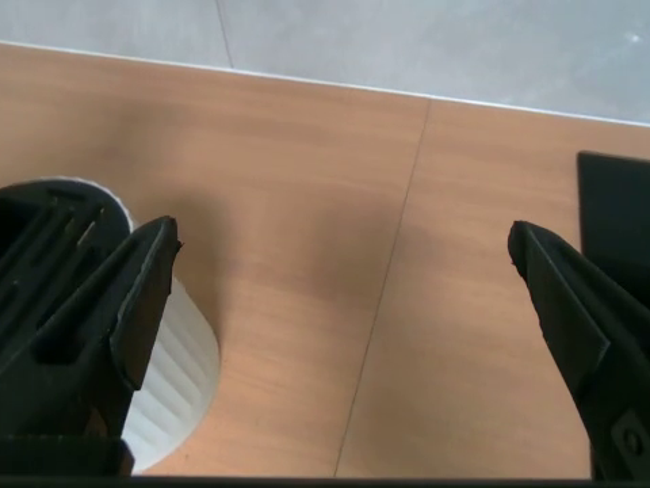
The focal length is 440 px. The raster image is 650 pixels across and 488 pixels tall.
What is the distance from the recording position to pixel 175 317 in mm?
309

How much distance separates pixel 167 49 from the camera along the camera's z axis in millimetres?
708

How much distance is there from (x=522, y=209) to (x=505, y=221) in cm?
2.8

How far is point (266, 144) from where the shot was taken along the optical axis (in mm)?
606

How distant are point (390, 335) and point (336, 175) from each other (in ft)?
0.739

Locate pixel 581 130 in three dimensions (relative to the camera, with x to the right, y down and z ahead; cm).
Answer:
(34.1, -15.0, 59.3)

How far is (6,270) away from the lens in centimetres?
25.1

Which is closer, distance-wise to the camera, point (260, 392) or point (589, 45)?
point (260, 392)

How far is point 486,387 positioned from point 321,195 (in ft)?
0.916

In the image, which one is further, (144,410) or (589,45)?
(589,45)

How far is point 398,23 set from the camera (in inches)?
22.48

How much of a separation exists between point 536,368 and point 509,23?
15.86 inches

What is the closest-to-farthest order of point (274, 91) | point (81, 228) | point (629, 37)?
point (81, 228), point (629, 37), point (274, 91)

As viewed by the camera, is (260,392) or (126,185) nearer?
(260,392)

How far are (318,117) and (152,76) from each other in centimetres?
31.3

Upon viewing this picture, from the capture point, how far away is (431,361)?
1.351 ft

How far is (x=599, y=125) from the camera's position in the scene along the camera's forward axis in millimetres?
599

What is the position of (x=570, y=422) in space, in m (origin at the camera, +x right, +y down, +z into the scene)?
(0.206, 0.149, 0.374)

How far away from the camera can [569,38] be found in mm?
534

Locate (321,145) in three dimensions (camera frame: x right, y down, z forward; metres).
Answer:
(-0.005, -0.132, 0.597)

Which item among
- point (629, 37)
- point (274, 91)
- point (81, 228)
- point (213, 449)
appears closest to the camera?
point (81, 228)

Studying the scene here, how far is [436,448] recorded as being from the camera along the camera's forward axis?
36.7 centimetres

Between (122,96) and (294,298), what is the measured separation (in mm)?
481
